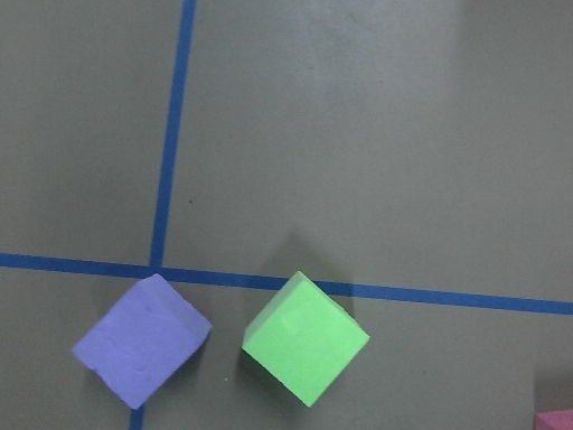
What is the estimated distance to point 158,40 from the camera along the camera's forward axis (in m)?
0.397

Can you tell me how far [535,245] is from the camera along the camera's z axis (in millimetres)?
402

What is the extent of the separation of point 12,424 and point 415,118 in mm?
386

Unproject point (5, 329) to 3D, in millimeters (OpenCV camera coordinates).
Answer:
(-211, 86, 396)

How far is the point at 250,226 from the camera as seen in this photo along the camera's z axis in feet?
1.308

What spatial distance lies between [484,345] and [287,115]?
237mm

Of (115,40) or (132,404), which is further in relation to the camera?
(115,40)

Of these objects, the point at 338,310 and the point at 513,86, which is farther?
the point at 513,86

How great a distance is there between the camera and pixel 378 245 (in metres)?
0.400

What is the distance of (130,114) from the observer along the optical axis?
0.397 m

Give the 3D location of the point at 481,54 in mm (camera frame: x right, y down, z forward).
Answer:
(154, -127, 401)

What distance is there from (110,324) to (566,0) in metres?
0.421

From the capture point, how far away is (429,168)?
15.78 inches

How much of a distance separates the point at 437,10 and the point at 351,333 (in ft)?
0.846

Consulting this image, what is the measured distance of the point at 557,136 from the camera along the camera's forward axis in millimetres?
402

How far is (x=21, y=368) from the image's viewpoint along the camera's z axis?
1.299ft

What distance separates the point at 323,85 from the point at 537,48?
0.570ft

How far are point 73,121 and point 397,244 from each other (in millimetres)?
266

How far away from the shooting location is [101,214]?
39.7 centimetres

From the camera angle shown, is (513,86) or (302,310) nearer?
(302,310)

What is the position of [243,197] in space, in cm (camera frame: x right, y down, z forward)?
(-3.3, -1.3, 39.9)
